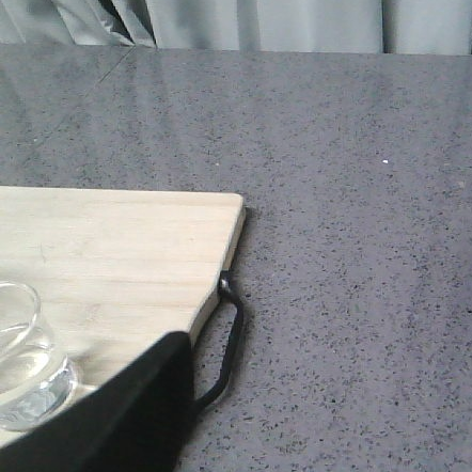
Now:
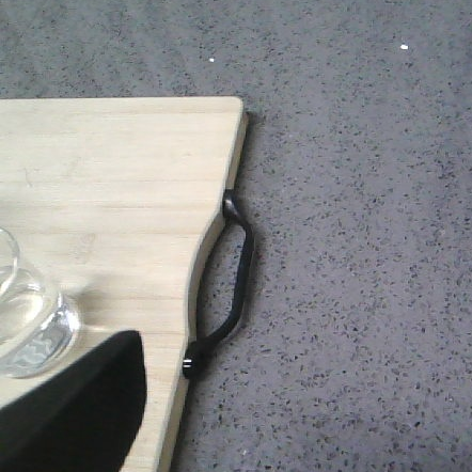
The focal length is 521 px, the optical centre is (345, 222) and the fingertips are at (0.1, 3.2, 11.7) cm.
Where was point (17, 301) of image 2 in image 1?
[24, 358]
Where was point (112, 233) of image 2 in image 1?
[115, 304]
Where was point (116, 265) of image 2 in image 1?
[116, 332]
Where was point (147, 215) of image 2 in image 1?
[149, 289]
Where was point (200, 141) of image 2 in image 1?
[202, 228]
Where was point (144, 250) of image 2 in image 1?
[143, 320]
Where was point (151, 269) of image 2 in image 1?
[148, 337]
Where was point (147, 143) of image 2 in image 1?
[155, 228]
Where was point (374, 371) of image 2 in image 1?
[349, 439]
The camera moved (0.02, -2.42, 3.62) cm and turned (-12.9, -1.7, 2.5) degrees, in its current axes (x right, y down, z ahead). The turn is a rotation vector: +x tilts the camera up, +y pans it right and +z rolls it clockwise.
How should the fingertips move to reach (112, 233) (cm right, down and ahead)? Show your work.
In image 1: (115, 304)
Lens distortion: small
Without the rotation = (115, 304) rotated by (12.9, 1.7, -2.5) degrees = (137, 195)
Shift in y = 195 - 233 = -38 px
Pixels from centre = 195 - 222 = -27 px
Depth = (focal length · move down - pixels from centre · move ahead) / shift = (521 · (-2.42) - (-27) · 3.62) / (-38) = (-1260.82 - (-97.74)) / (-38) = -1163.08 / (-38) = 30.6 cm
Right of the camera = (x - centre x) · depth / focal length = (112 - 345) · 30.6 / 521 = -13.7 cm
Down from the camera = (y - centre y) · depth / focal length = (233 - 222) · 30.6 / 521 = 0.6 cm
Offset = (right, down, depth) - fingertips = (-13.7, 0.6, 30.6) - (0.1, 3.2, 11.7) = (-13.8, -2.6, 18.9) cm
Between the fingers? no
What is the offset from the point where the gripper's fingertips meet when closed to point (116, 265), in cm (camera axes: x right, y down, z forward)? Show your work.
In image 1: (116, 332)
Lens distortion: small
Without the rotation = (116, 332) rotated by (12.9, 1.7, -2.5) degrees = (142, 222)
Shift in y = 222 - 265 = -43 px
Pixels from centre = 222 - 222 = 0 px
Depth = (focal length · move down - pixels from centre · move ahead) / shift = (521 · (-2.42) - 0 · 3.62) / (-43) = (-1260.82 - 0) / (-43) = -1260.82 / (-43) = 29.3 cm
Right of the camera ≈ -12.7 cm
Down from the camera ≈ 2.4 cm
Offset = (right, down, depth) - fingertips = (-12.7, 2.4, 29.3) - (0.1, 3.2, 11.7) = (-12.8, -0.8, 17.6) cm
Between the fingers? no
